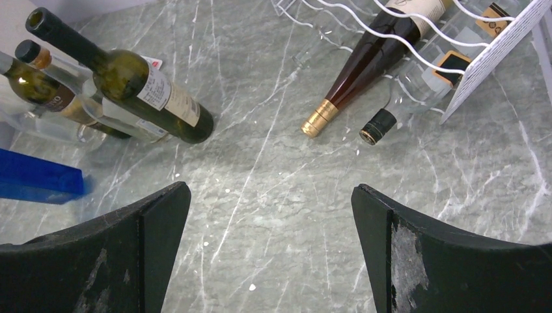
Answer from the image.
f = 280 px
Input: If the gripper closed right now aiming at the wine bottle at (371, 59), on which side of the gripper, from the camera's view, would the wine bottle at (371, 59) be left behind, left or right?
Output: right
Input: Suppose the black cap at (379, 126) stays put and the gripper edges right from the camera's view. Does the gap between them shrink?
Output: yes
